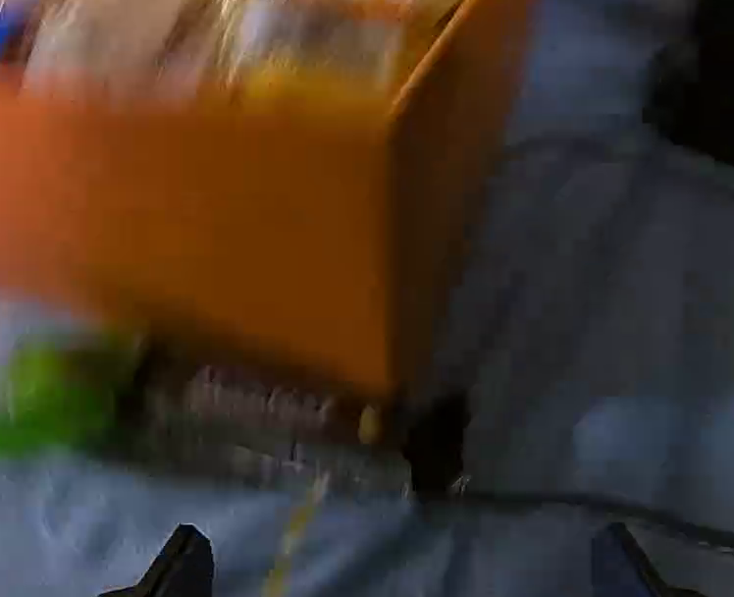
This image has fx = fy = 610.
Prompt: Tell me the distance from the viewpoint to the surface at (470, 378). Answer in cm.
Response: 19.3 centimetres

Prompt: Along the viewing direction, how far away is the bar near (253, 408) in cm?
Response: 18.8 centimetres

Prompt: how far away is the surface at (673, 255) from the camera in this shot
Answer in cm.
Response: 22.2 centimetres

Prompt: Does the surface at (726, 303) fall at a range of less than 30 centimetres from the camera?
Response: yes

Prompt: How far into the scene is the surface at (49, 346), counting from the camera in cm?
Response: 20.4 centimetres

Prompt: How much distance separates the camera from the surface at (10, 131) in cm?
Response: 13.7 centimetres

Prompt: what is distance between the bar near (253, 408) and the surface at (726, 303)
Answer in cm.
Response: 18.0 centimetres

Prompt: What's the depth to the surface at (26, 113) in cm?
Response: 12.9 centimetres

